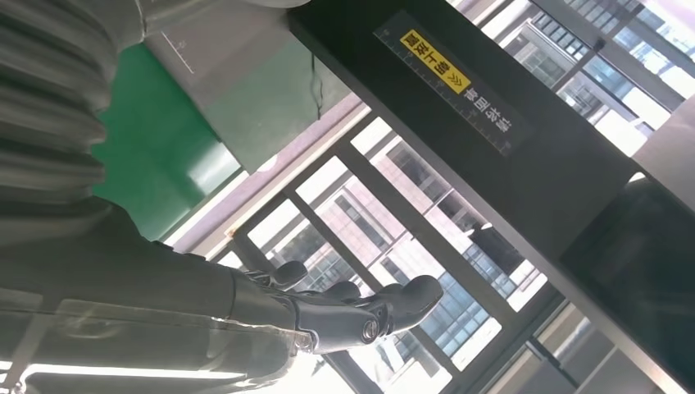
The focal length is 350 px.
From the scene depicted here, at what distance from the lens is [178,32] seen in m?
0.32

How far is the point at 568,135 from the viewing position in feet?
1.18
